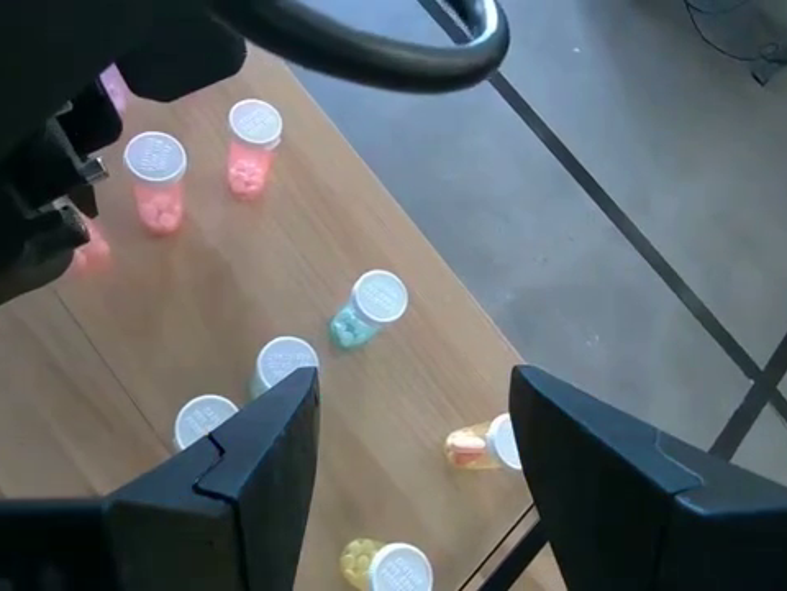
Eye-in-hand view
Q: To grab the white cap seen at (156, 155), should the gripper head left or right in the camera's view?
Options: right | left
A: left
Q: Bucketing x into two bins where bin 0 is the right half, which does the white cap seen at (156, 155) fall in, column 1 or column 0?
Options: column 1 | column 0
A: column 1
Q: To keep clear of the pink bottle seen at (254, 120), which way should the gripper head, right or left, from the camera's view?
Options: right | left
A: right
